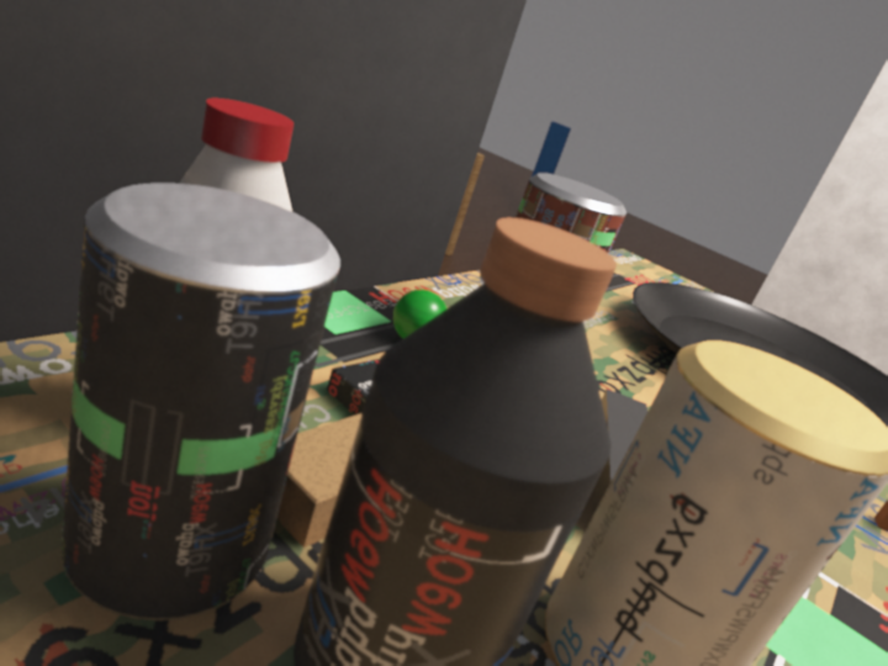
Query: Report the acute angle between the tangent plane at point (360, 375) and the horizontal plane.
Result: Approximately 0 deg.
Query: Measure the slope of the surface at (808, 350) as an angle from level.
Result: Approximately 27 deg.
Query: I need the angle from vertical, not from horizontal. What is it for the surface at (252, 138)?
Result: Approximately 0 deg.
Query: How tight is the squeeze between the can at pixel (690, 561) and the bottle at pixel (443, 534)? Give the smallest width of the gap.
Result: Approximately 25 mm.
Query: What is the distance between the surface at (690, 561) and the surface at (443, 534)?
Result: Approximately 82 mm.
